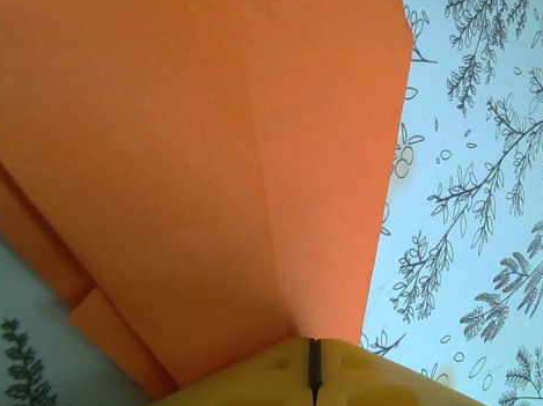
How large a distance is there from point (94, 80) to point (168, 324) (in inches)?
1.54

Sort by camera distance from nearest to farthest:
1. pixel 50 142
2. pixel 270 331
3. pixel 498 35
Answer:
pixel 50 142 < pixel 270 331 < pixel 498 35

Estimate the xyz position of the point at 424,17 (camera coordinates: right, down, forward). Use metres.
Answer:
(0.039, -0.047, 0.110)

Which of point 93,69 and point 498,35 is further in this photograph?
point 498,35

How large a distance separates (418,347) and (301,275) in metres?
0.054

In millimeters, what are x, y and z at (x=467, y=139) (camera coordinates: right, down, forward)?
(58, -19, 129)

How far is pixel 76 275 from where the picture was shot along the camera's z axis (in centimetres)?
6.7

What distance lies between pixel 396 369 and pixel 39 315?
5.6 centimetres

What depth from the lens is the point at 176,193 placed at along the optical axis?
2.87 inches

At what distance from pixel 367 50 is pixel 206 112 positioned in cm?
4.3

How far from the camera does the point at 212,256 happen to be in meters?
0.078

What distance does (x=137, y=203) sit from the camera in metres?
0.070

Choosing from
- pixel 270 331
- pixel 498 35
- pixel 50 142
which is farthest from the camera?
pixel 498 35

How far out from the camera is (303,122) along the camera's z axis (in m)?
0.088

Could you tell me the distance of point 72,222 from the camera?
65mm

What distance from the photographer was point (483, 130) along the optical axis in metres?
0.134

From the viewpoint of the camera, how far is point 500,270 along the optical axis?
151 mm

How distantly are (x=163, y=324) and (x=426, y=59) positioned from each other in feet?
0.293

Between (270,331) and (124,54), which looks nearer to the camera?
(124,54)

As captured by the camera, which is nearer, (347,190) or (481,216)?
(347,190)

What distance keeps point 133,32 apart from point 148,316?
0.043 m

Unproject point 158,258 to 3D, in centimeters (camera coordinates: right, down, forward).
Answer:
(-1.8, 0.9, 7.2)

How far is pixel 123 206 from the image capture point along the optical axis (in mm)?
69
